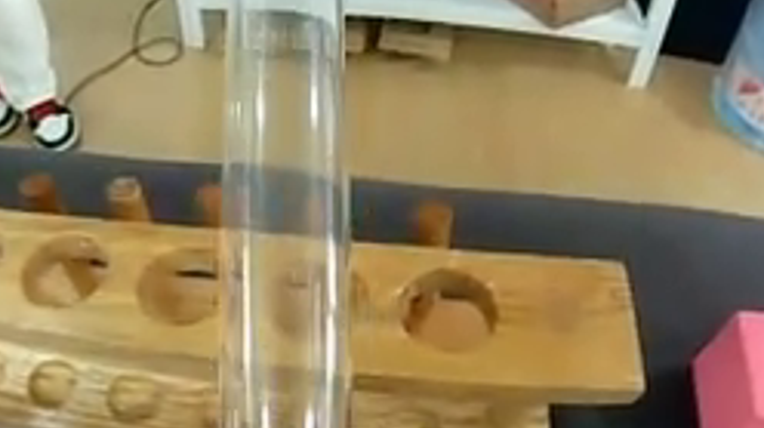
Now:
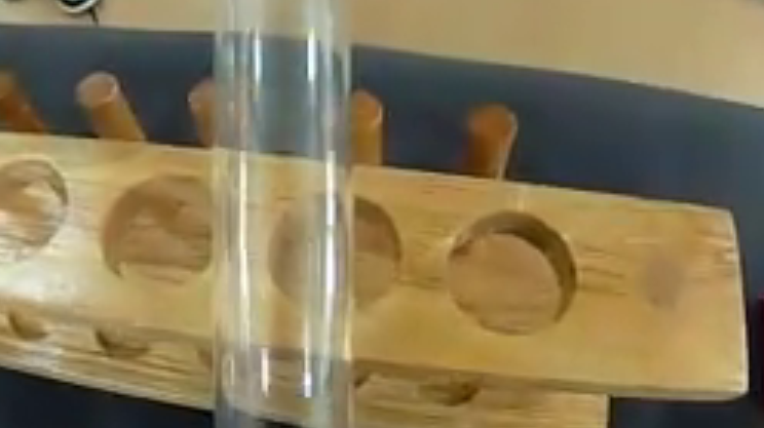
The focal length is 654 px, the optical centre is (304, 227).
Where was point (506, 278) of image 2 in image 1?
[445, 319]
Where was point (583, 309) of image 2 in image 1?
[504, 336]
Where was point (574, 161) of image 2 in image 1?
hidden
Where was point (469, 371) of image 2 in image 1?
[419, 379]
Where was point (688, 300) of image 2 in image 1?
[586, 326]
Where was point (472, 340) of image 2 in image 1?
[420, 356]
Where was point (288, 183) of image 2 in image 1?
[282, 252]
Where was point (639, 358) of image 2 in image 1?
[550, 367]
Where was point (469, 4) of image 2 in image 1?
[431, 154]
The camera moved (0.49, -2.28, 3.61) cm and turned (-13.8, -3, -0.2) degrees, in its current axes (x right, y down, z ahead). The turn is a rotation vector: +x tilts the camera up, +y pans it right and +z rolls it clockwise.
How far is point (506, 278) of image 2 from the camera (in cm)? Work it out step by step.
In image 1: (445, 319)
Lens distortion: small
Without the rotation = (445, 319) rotated by (13.8, 3, 0.2) degrees = (481, 161)
Disparity in y = 161 − 278 = -117 px
Pixels from centre = 161 − 227 = -66 px
Depth = (focal length × move down − pixels from centre × move ahead) / disparity = (654 × (-2.28) − (-66) × 3.61) / (-117) = (-1491.12 − (-238.26)) / (-117) = -1252.86 / (-117) = 10.7 cm
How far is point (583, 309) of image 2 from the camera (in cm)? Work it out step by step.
In image 1: (504, 336)
Lens distortion: too large to triangulate
Estimated depth ≈ 9.8 cm
